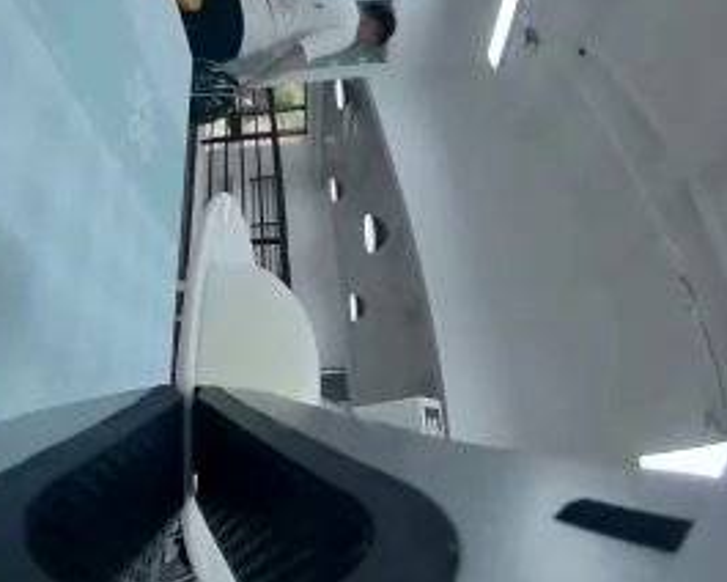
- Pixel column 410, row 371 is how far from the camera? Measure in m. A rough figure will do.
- 4.7 meters.
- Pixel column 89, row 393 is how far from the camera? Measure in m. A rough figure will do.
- 0.4 meters.
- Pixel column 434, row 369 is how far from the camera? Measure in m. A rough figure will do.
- 3.6 meters.
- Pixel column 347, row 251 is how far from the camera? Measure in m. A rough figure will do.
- 5.1 meters.
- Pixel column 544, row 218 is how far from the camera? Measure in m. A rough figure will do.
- 3.8 meters.
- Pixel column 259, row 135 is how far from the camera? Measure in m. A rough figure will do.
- 4.3 meters.
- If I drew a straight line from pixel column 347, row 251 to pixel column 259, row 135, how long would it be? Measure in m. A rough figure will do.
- 1.7 meters.
